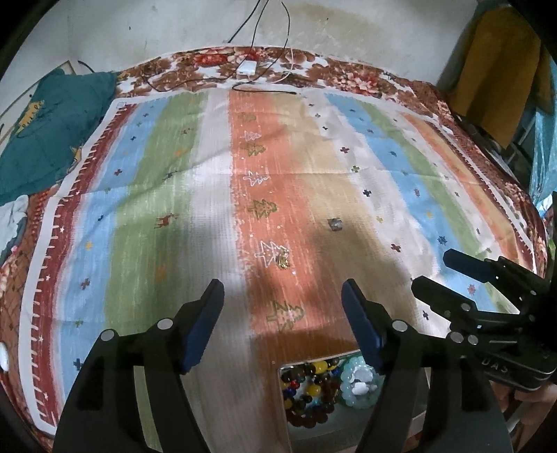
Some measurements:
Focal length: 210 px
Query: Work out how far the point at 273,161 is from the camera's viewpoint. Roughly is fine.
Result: Approx. 36 centimetres.
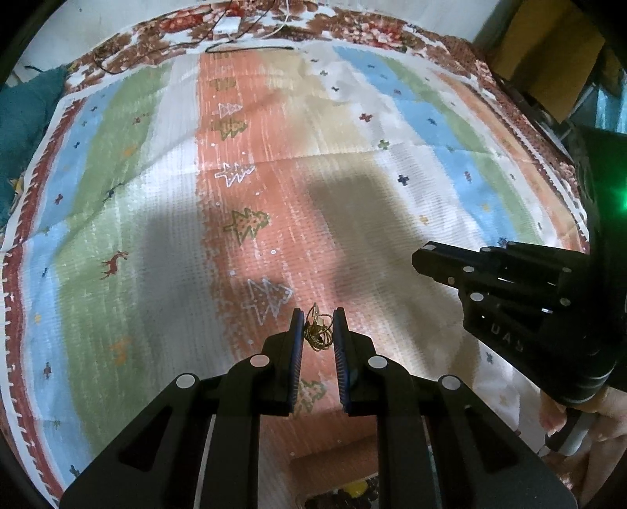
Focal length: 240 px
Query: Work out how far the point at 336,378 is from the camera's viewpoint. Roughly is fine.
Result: Approx. 17 centimetres.
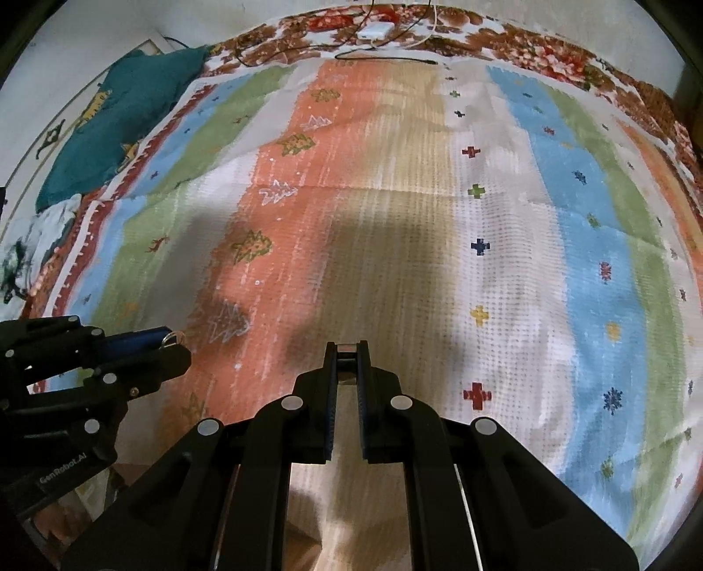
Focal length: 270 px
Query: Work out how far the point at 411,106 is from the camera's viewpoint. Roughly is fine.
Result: Approx. 29 centimetres.
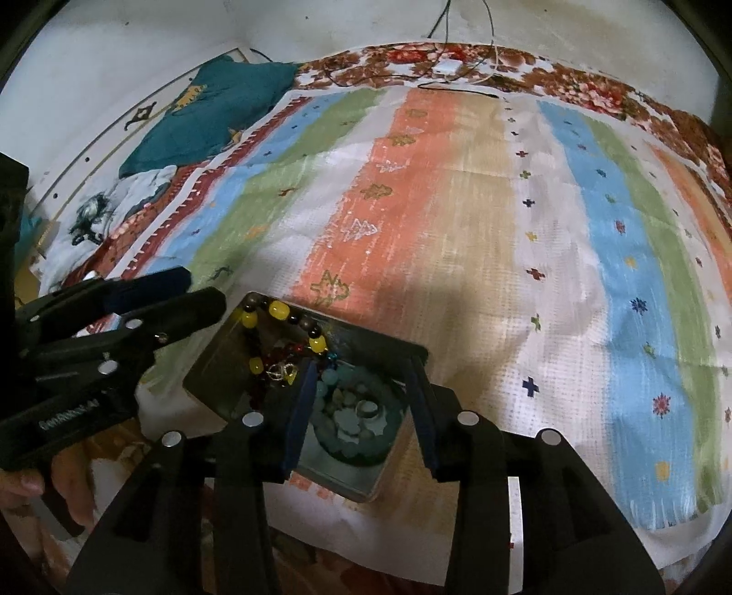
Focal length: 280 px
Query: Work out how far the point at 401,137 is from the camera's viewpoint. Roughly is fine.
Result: Approx. 40 centimetres.
